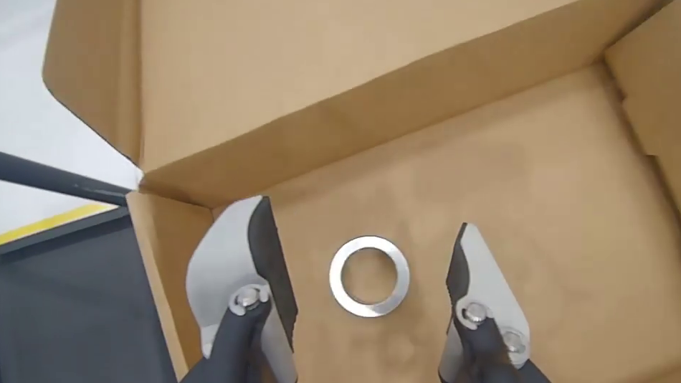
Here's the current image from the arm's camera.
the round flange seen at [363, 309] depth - 22 centimetres
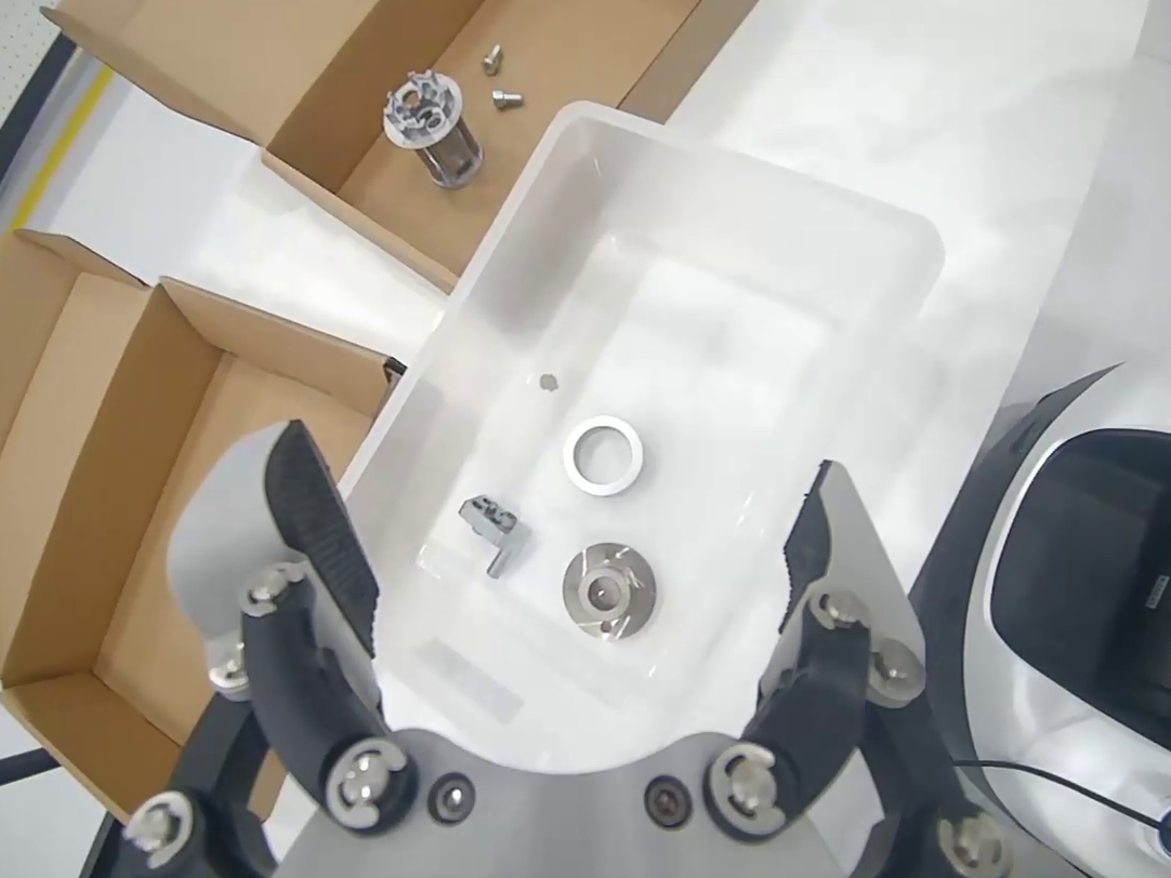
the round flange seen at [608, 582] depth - 30 centimetres
